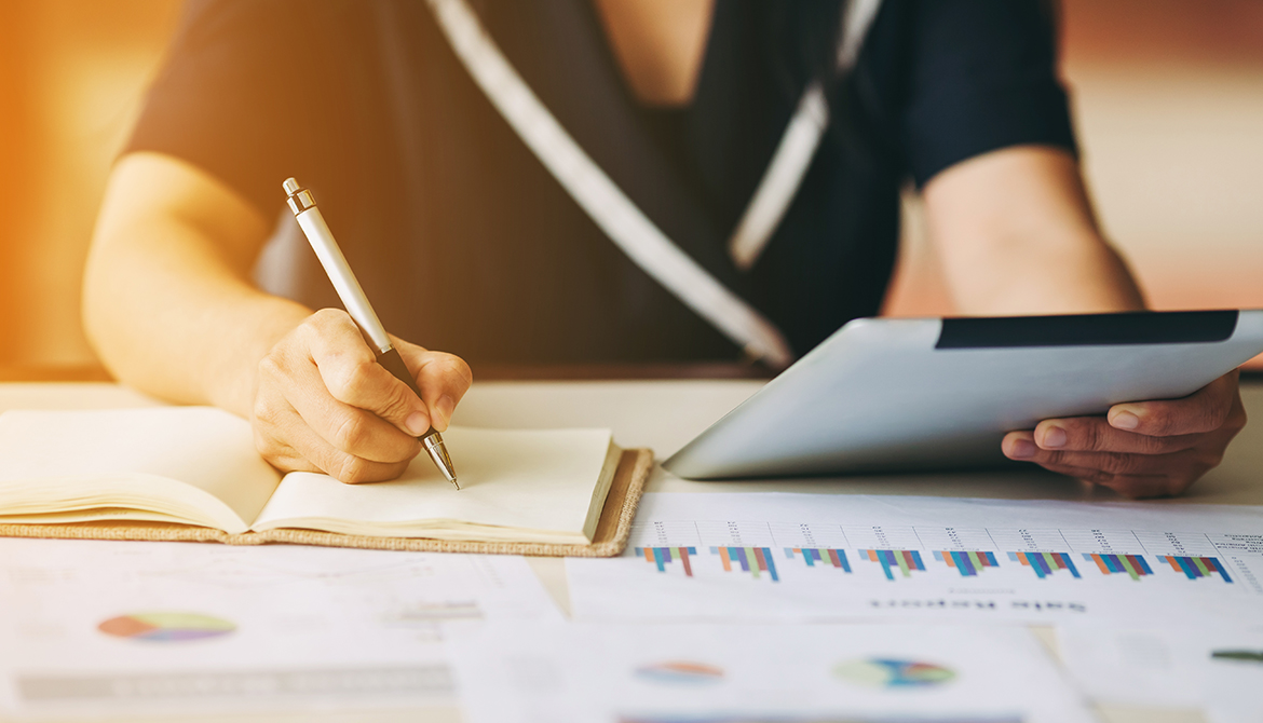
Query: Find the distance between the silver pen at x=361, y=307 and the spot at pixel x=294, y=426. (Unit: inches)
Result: Approx. 2.0 inches.
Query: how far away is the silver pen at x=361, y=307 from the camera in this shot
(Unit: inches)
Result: Approx. 16.8 inches.
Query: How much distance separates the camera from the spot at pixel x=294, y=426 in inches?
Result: Approx. 16.8 inches.
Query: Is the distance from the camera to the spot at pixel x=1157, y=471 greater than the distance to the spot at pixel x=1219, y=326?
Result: Yes.
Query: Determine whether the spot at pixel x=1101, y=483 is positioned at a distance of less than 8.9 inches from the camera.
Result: No.
